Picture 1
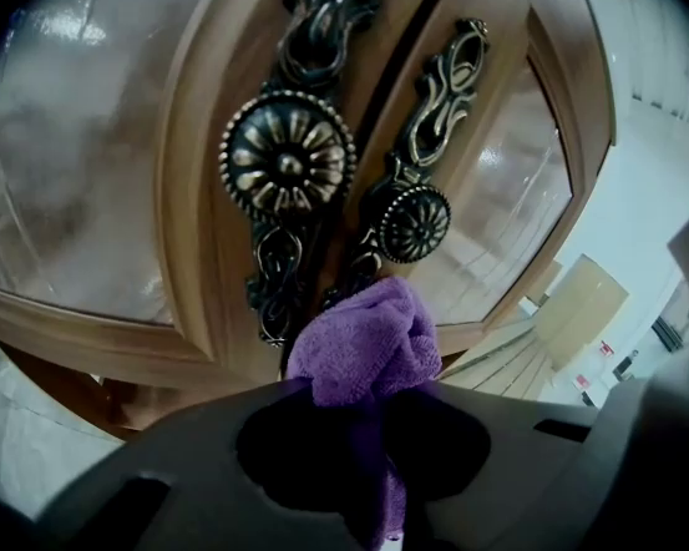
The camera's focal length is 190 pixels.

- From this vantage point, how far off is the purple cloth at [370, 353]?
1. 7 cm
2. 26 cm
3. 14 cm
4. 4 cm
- 1.
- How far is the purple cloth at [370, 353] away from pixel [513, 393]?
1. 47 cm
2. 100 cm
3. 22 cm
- 2.
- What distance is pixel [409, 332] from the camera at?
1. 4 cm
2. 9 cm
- 2.
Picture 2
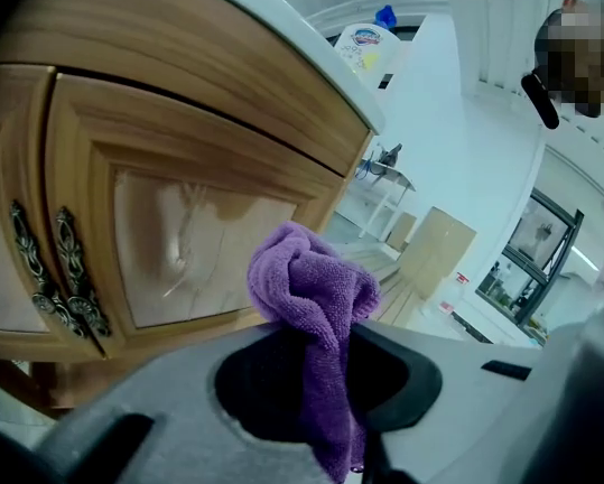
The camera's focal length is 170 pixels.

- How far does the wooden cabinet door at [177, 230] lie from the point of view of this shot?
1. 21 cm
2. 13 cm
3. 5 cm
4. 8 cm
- 2.
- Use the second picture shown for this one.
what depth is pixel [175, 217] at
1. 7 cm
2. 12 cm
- 2.
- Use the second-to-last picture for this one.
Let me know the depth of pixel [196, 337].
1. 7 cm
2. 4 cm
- 1.
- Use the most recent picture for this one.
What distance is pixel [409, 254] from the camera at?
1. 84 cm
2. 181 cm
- 2.
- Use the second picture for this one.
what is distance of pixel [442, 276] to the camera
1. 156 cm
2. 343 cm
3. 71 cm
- 1.
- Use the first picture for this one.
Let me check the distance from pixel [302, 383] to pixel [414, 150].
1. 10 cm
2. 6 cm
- 1.
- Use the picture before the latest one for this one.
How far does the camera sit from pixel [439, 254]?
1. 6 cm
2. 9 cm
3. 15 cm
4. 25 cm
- 2.
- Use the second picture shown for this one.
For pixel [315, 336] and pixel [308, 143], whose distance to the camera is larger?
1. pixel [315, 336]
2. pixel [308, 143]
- 2.
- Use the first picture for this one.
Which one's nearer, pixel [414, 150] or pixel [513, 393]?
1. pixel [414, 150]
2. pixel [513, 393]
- 1.
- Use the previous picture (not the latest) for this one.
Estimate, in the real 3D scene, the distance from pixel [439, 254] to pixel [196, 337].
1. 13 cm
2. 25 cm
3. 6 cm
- 1.
